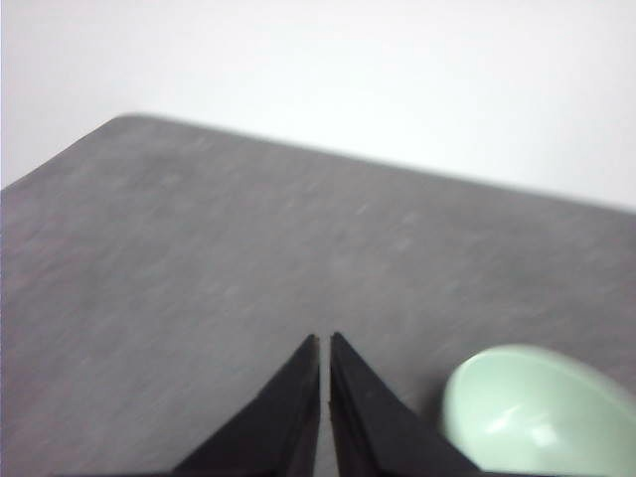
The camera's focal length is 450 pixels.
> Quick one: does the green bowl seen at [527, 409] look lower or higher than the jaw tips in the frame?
In the frame, the green bowl seen at [527, 409] appears lower than the jaw tips.
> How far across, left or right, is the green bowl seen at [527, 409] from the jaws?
About 13.7 cm to the right, I think.
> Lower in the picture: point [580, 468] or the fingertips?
Point [580, 468] is lower in the picture.
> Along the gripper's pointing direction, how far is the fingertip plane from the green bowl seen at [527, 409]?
Roughly 14.6 cm ahead of the tips.
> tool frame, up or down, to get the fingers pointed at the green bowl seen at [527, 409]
The gripper should go down.
